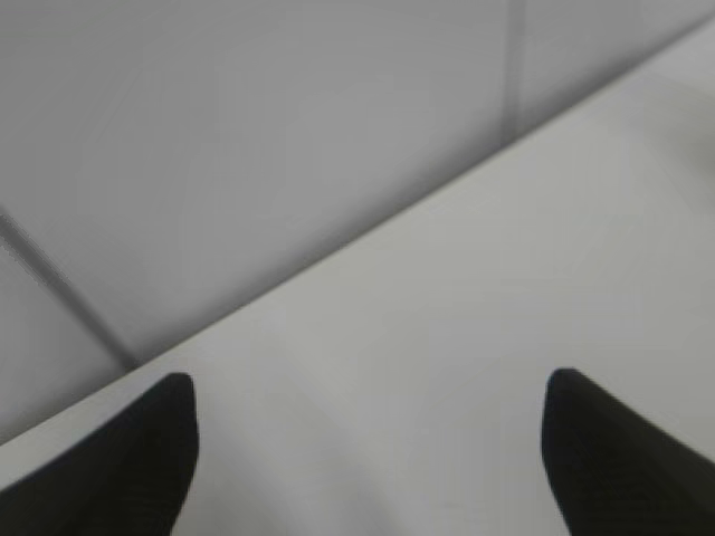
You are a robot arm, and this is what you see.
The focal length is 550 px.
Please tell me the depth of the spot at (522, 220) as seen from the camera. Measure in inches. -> ~16.6 inches.
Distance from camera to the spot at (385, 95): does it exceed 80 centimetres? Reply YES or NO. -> NO.
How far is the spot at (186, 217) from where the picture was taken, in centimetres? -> ~34.5 centimetres.
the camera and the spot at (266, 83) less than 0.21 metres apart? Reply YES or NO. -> NO.
